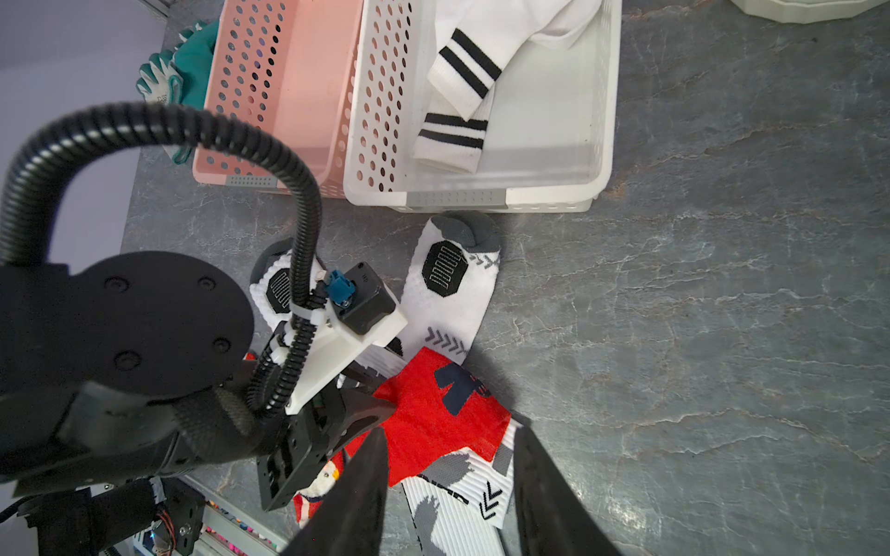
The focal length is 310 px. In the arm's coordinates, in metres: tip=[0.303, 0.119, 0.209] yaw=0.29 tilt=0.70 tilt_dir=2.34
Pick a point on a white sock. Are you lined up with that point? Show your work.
White sock: pixel (452, 271)
Going straight down, the gripper lands at: (530, 363)
Offset right in the image: about -0.069 m
Offset up in the image: about 0.079 m
Image right, in the arm's axes = (cos(yaw), sin(yaw)) = (cos(0.29), sin(0.29)) = (0.958, 0.286)
Image up, in the arm's axes = (-sin(yaw), cos(yaw)) = (-0.286, 0.958)
Move = offset right * image right + offset up * image up = -0.069 * (0.958, 0.286) + 0.079 * (-0.286, 0.958) = (-0.089, 0.056) m
New position = tip + move = (0.303, 0.119) + (-0.089, 0.056) = (0.214, 0.175) m
Length of the move = sqrt((-0.089)^2 + 0.056^2) = 0.105 m
Lined up (within 0.02 m)? 0.105 >= 0.02, so no
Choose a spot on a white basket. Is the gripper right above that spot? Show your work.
White basket: pixel (545, 167)
Going straight down, the gripper lands at: (530, 363)
Offset right in the image: about 0.020 m
Offset up in the image: about 0.165 m
Image right, in the arm's axes = (cos(yaw), sin(yaw)) = (cos(0.29), sin(0.29)) = (0.958, 0.286)
Image up, in the arm's axes = (-sin(yaw), cos(yaw)) = (-0.286, 0.958)
Move = offset right * image right + offset up * image up = 0.020 * (0.958, 0.286) + 0.165 * (-0.286, 0.958) = (-0.028, 0.164) m
New position = tip + move = (0.303, 0.119) + (-0.028, 0.164) = (0.275, 0.283) m
Length of the move = sqrt((-0.028)^2 + 0.164^2) = 0.166 m
Lined up (within 0.02 m)? 0.166 >= 0.02, so no
